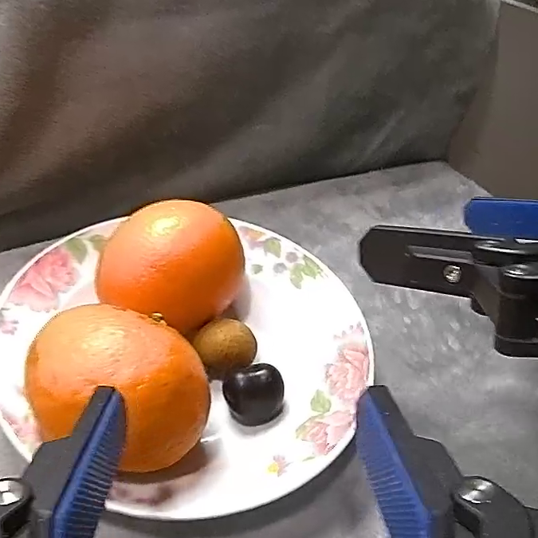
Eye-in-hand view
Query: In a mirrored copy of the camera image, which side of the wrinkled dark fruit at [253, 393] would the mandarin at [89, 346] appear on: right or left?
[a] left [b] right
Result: b
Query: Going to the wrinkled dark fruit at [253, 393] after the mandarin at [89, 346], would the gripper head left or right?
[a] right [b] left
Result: a
